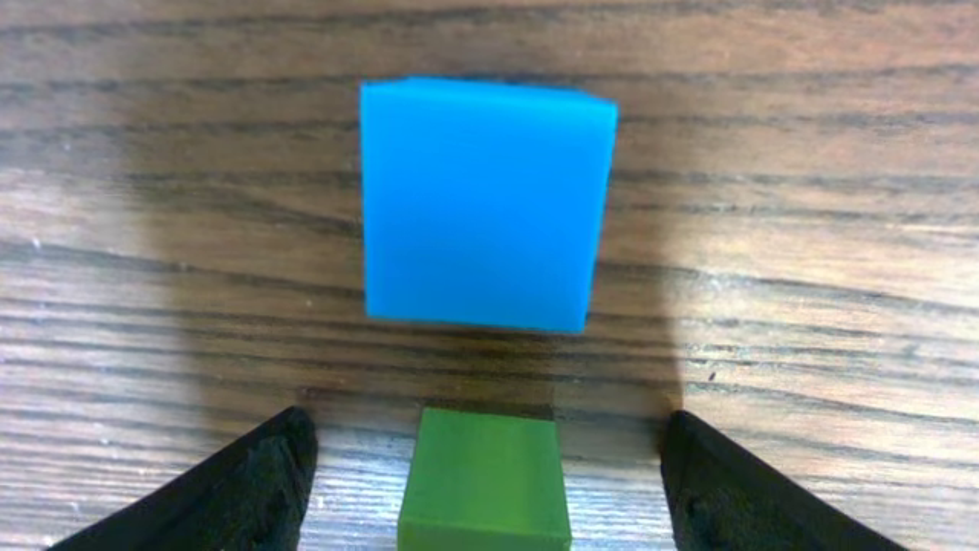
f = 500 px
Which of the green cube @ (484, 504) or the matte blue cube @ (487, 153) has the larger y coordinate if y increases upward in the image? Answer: The matte blue cube
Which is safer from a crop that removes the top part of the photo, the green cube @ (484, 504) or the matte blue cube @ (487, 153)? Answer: The green cube
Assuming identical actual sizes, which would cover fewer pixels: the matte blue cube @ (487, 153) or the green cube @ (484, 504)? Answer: The green cube
